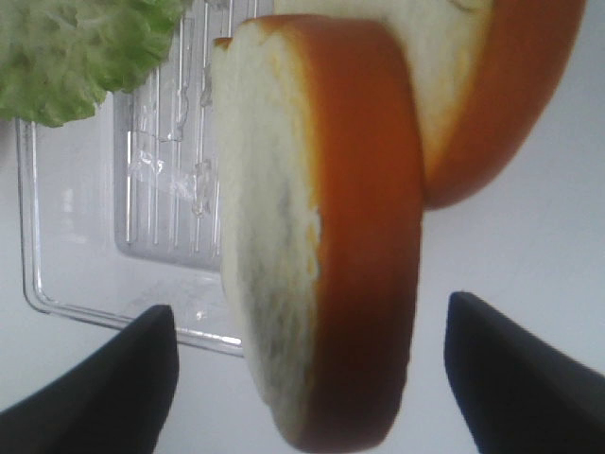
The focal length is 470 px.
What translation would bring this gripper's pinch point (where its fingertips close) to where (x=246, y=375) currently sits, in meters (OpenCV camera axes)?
(-0.029, 0.054, 0.122)

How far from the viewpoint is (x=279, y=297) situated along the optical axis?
105 mm

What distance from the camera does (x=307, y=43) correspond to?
90 millimetres

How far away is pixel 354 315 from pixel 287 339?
2.2 centimetres

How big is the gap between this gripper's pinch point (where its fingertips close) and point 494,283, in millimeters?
118

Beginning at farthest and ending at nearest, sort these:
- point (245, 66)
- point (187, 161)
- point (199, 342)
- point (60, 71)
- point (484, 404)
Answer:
point (199, 342), point (187, 161), point (60, 71), point (245, 66), point (484, 404)

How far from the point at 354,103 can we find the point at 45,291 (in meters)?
0.236

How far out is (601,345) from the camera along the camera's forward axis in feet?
0.660

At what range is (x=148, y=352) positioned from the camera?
10.0cm

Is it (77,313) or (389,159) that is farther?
(77,313)

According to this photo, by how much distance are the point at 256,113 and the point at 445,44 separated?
4.7 centimetres

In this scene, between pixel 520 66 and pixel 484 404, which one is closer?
pixel 520 66

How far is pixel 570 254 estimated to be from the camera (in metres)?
0.196

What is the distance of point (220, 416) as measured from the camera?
0.825 ft

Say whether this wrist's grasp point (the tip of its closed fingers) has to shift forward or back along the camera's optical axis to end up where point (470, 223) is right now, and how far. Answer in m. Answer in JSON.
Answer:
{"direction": "forward", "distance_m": 0.081}

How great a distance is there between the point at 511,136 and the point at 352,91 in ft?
0.095

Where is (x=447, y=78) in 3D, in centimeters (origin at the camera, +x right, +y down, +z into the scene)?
(2.5, -2.3, 8.2)

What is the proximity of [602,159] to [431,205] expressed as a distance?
13.2 cm

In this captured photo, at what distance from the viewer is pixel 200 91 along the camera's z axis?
0.213 m

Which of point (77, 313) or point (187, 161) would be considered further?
point (77, 313)

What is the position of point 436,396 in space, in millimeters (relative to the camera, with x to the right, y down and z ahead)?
(62, 88, 222)

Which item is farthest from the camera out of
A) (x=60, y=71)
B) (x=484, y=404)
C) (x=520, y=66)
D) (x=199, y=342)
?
(x=199, y=342)

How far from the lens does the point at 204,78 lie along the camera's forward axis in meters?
0.211

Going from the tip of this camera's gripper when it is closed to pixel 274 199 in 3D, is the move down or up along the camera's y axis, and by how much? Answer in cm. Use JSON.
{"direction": "up", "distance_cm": 3.4}

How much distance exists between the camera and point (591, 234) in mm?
192

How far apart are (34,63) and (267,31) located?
11.5 centimetres

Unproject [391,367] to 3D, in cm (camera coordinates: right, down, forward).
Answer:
(1.7, 3.1, 9.2)
